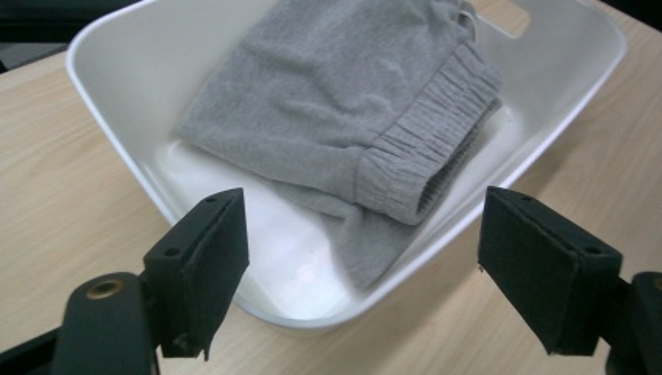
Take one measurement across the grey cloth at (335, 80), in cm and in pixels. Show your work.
True size ≈ 16.8 cm
Endpoints: (263, 19), (452, 180)
Size in the image = sqrt((452 - 263)^2 + (180 - 19)^2) = 248 px
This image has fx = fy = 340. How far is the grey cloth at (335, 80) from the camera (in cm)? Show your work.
Distance from the camera = focal length * true size / size in the image = 340 * 16.8 / 248 = 23.0 cm
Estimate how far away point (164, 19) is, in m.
0.200
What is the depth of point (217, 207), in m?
0.086
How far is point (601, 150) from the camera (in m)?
0.279
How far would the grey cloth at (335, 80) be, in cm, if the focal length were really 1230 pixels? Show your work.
Distance from the camera = focal length * true size / size in the image = 1230 * 16.8 / 248 = 83.3 cm
